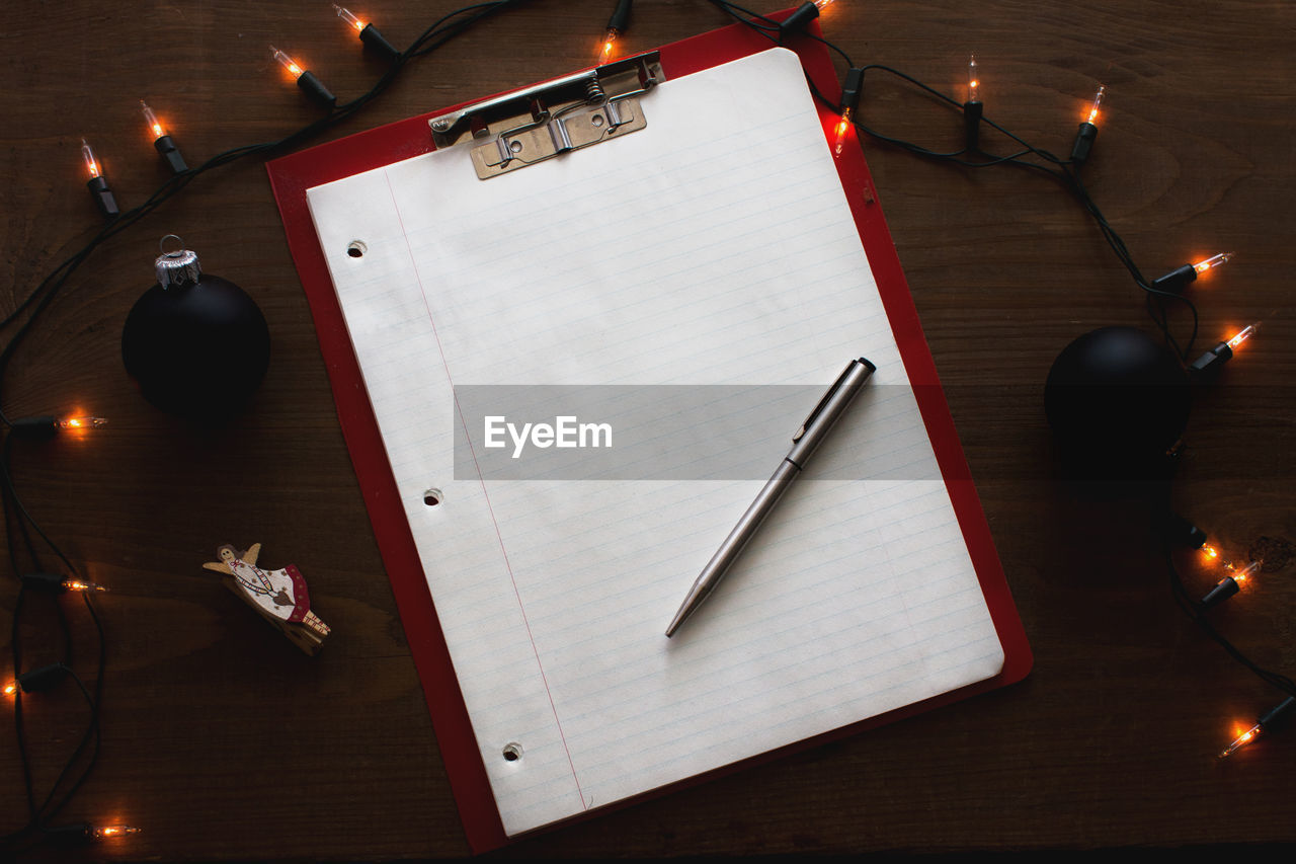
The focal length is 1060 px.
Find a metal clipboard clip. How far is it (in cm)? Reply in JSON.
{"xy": [552, 115], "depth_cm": 45.6}
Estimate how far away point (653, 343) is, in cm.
45.2
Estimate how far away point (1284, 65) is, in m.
0.47
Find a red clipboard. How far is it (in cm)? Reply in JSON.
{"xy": [384, 486], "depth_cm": 44.9}
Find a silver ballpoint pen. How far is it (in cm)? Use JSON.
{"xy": [778, 484], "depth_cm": 44.3}
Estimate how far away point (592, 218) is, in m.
0.46
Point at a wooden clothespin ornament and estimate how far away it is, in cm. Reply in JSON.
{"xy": [272, 595], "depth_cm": 43.1}
